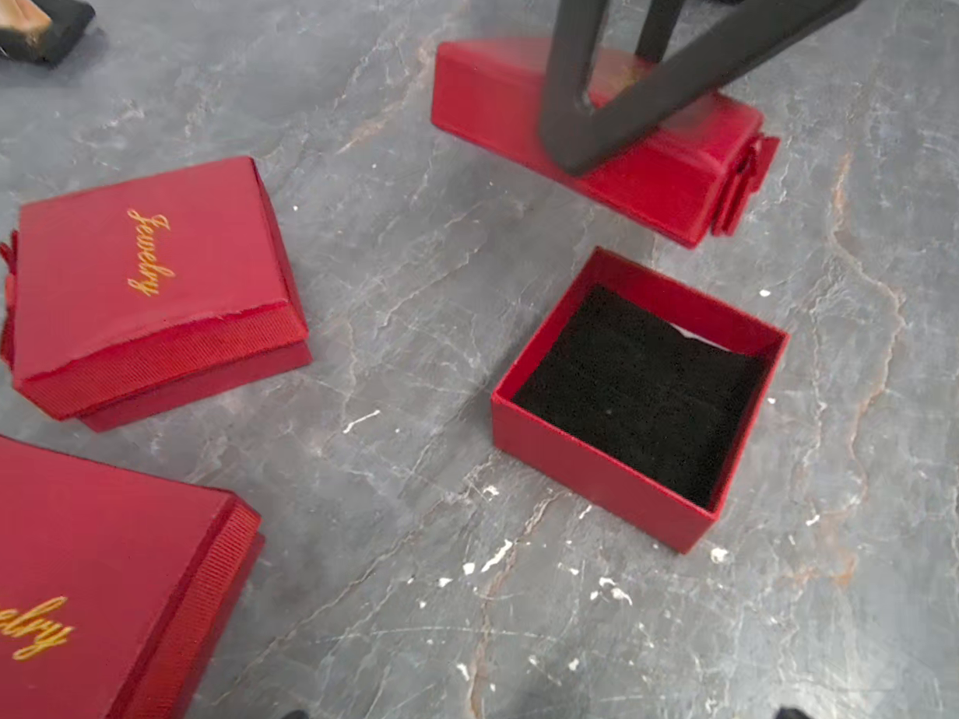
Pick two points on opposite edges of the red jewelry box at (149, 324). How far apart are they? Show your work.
Actual size ≈ 8.5 cm
Opposite edges: (111, 185), (172, 408)
Size in the image = √((172 − 111)² + (408 − 185)²) = 231 px
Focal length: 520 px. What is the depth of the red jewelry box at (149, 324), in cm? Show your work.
Depth = focal length × actual size / size in the image = 520 × 8.5 / 231 = 19.1 cm
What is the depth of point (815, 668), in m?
0.170
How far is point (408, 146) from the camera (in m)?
0.284
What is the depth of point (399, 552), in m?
0.180
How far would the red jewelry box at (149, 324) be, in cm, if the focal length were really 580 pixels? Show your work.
Depth = focal length × actual size / size in the image = 580 × 8.5 / 231 = 21.3 cm
